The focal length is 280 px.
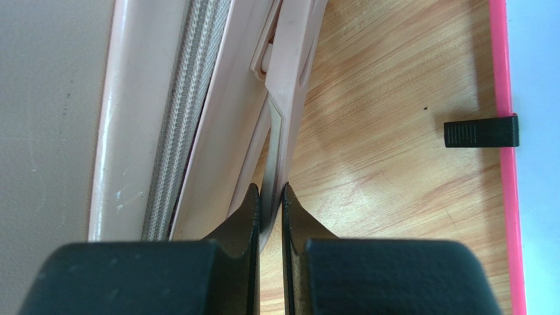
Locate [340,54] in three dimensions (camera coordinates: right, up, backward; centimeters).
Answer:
(4.0, 6.3, -17.8)

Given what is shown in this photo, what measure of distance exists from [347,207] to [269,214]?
0.110 metres

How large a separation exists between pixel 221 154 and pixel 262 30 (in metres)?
0.061

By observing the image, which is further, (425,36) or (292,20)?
(425,36)

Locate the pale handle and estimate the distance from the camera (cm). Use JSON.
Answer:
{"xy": [287, 79], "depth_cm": 12.3}

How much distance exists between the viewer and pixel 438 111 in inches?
6.28

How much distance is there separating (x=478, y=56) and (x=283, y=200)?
5.01 inches

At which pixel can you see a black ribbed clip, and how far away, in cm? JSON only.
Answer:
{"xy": [481, 130], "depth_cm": 12.5}

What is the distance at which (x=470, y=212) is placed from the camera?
0.533 feet

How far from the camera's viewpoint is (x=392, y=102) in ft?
0.557

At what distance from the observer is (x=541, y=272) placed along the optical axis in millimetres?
130

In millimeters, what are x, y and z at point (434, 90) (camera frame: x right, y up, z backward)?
(89, 36, -158)

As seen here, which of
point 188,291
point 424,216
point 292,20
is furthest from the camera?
point 424,216

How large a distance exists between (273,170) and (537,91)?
11.4cm

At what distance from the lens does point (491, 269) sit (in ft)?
0.535

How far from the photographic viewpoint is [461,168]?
0.160 meters

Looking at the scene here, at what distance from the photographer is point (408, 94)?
0.165 metres

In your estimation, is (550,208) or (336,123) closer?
(550,208)

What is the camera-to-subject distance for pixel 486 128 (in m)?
0.124
